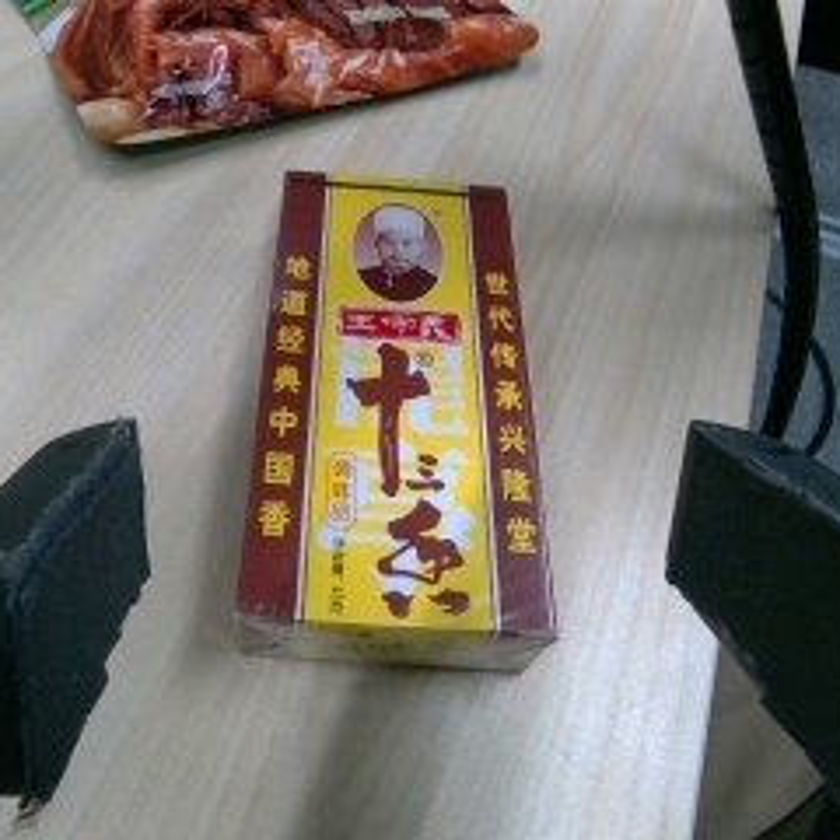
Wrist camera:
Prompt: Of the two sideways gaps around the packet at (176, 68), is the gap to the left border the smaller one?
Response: yes

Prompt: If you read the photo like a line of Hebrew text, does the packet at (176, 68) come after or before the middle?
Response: after

